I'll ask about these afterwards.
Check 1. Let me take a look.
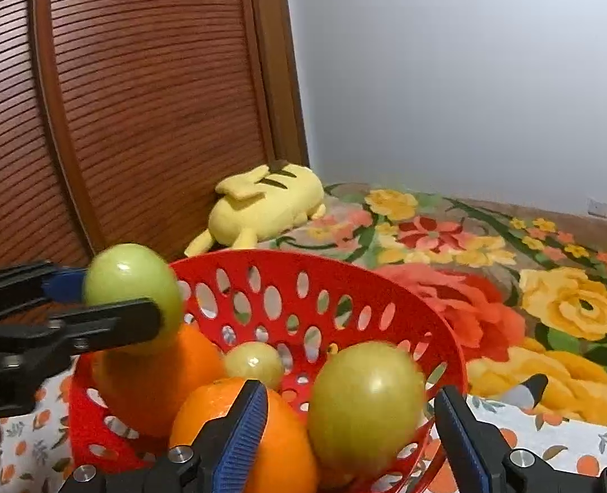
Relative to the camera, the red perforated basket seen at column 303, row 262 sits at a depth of 27.9 centimetres.
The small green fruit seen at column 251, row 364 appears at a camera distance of 24.5 centimetres.
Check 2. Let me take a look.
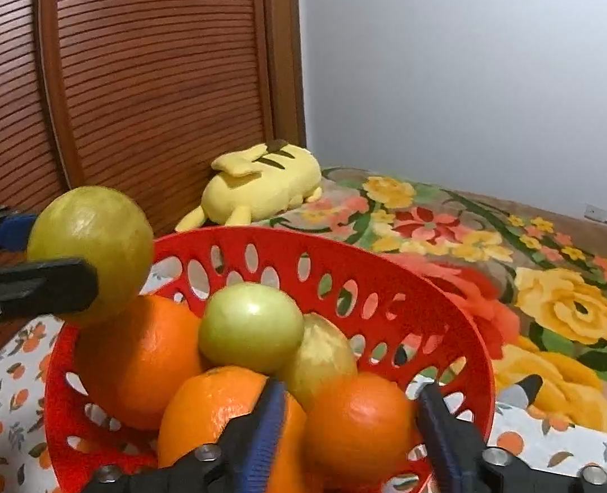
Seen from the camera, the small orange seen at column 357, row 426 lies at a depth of 9.8 centimetres.
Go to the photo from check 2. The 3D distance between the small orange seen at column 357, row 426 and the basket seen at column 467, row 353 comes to 8.1 centimetres.
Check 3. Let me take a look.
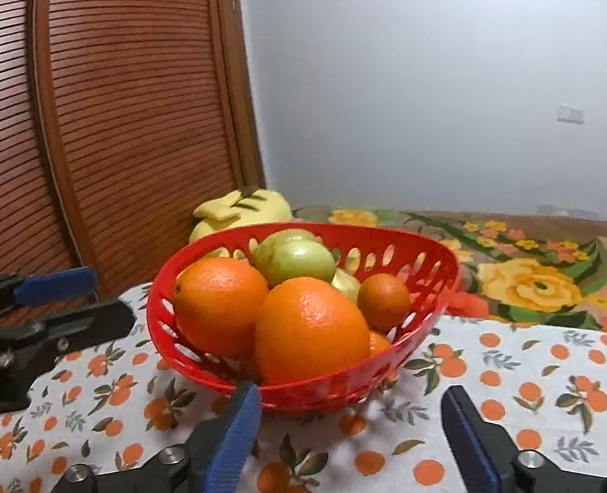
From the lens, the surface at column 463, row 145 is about 181.2 centimetres away.
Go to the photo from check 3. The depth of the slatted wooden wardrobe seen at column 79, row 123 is 71.8 centimetres.
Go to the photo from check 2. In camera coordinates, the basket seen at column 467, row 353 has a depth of 14.9 centimetres.
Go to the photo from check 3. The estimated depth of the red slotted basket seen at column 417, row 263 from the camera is 29.8 centimetres.
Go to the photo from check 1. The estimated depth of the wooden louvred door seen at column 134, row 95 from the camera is 77.6 centimetres.
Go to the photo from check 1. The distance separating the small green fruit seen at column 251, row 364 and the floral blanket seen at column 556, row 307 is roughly 74.3 centimetres.
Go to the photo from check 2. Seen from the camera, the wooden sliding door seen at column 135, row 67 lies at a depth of 72.2 centimetres.
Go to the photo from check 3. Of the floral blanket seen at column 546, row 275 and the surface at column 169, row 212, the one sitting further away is the surface at column 169, row 212.
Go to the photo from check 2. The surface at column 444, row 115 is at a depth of 172.7 centimetres.
